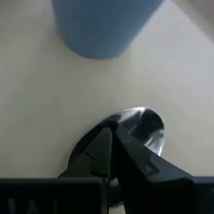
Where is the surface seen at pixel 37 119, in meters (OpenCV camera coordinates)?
(-0.042, 0.007, 0.114)

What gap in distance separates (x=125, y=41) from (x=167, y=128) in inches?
2.41

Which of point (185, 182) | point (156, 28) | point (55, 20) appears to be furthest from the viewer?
point (156, 28)

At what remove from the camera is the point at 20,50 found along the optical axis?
126 mm

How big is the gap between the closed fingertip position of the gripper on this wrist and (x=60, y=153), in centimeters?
3.4

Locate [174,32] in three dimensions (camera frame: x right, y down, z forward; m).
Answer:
(0.053, -0.059, 0.153)

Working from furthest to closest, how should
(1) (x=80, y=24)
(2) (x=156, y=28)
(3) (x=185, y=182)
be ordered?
(2) (x=156, y=28) → (1) (x=80, y=24) → (3) (x=185, y=182)

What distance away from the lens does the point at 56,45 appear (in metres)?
0.132

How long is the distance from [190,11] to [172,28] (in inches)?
1.09

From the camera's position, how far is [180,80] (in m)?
0.139

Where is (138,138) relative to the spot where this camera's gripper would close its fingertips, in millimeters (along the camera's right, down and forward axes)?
(12, -1, 2)

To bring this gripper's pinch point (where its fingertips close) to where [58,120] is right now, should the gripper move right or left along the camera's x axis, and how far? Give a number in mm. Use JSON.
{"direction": "left", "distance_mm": 35}

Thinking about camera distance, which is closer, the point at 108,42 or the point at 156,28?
the point at 108,42

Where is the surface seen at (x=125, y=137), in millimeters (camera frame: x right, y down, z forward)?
(8, 14, 90)

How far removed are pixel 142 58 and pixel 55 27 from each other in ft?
0.219

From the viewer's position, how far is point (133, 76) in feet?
0.439

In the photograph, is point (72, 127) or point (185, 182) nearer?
point (185, 182)

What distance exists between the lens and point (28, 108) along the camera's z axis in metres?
0.115

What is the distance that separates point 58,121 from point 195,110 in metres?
0.091

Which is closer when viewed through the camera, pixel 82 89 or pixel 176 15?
pixel 82 89

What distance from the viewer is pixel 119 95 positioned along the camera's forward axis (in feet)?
0.418

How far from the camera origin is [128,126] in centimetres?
11.2

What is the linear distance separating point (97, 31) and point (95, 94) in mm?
38

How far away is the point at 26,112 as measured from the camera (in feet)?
0.374

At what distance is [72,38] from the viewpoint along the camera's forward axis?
121 mm

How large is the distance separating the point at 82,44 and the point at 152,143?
7.4 centimetres

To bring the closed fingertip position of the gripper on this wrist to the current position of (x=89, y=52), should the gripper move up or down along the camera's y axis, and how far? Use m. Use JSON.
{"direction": "up", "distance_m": 0.055}
